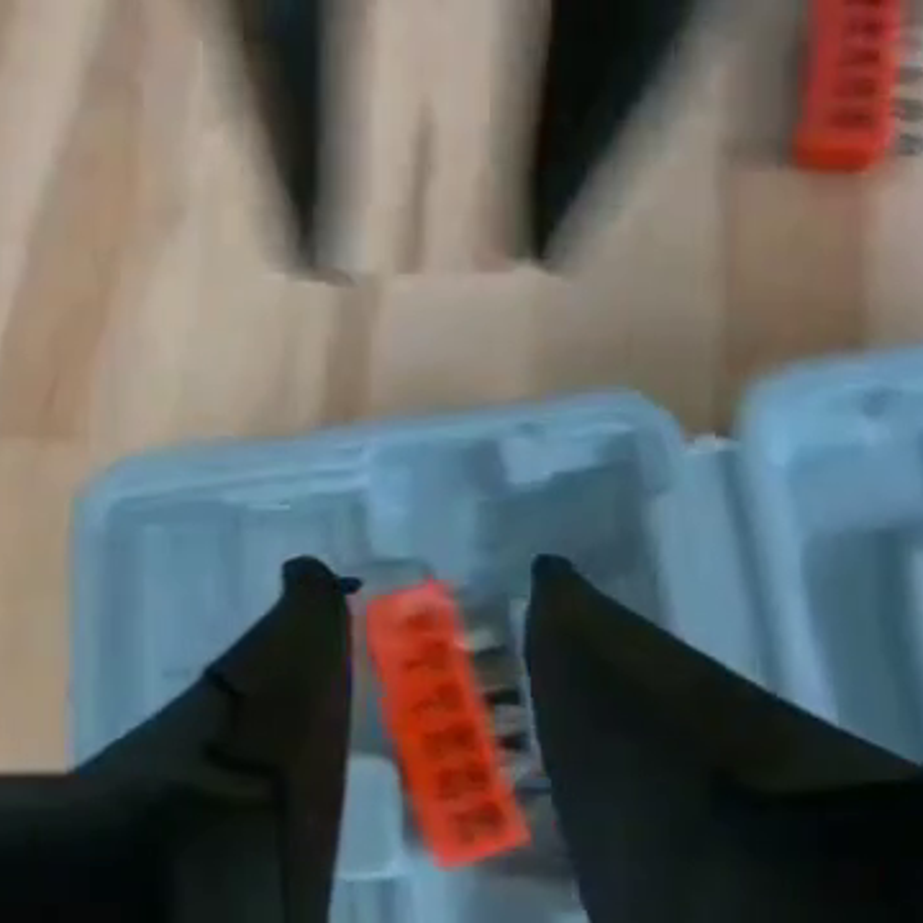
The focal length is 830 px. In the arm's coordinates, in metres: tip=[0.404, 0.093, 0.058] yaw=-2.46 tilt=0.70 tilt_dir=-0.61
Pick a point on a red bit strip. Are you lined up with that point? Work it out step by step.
Red bit strip: at (442, 731)
Where the gripper would land, going straight down: (482, 643)
Offset right in the picture ≈ -0.008 m
Offset up in the picture ≈ -0.016 m
Picture right, in the arm's axes = (cos(yaw), sin(yaw)) = (cos(-2.46), sin(-2.46)) = (-0.777, -0.630)
Picture up, in the arm's axes = (-sin(yaw), cos(yaw)) = (0.630, -0.777)
Move = offset right × picture right + offset up × picture up = -0.008 × (-0.777, -0.630) + (-0.016) × (0.630, -0.777) = (-0.004, 0.017) m
Goal = tip + move = (0.404, 0.093) + (-0.004, 0.017) = (0.400, 0.110) m
Length of the move = √((-0.004)² + 0.017²) = 0.017 m
Lined up (within 0.02 m)? 0.017 < 0.02, so yes
